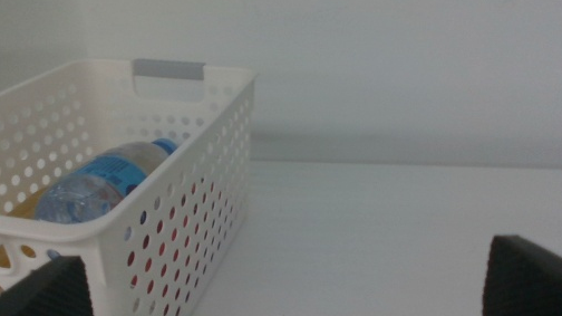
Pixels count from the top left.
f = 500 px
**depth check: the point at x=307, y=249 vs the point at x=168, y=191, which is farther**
point at x=307, y=249

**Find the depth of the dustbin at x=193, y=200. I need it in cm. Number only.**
32

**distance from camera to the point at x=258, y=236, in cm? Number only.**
47

